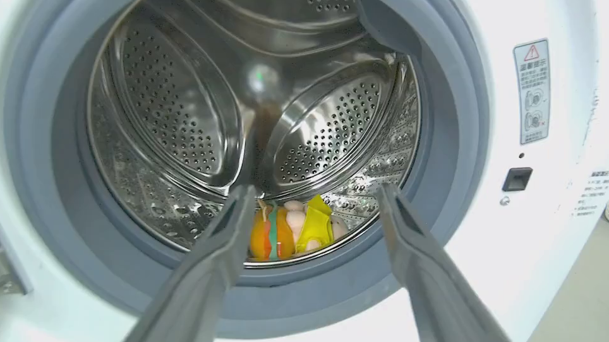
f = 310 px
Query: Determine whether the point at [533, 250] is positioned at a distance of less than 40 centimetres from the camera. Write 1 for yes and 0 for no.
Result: 1
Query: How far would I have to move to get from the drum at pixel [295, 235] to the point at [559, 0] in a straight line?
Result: 40 centimetres
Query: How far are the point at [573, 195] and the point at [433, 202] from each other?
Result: 12 centimetres
